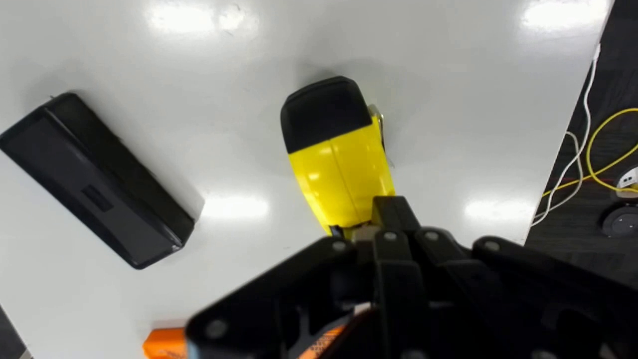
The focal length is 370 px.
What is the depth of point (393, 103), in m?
0.232
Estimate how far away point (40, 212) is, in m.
0.273
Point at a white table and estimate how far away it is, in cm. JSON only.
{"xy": [448, 99], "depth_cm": 23.1}
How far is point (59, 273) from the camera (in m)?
0.304
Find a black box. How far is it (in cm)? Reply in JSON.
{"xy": [95, 180], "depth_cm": 22.6}
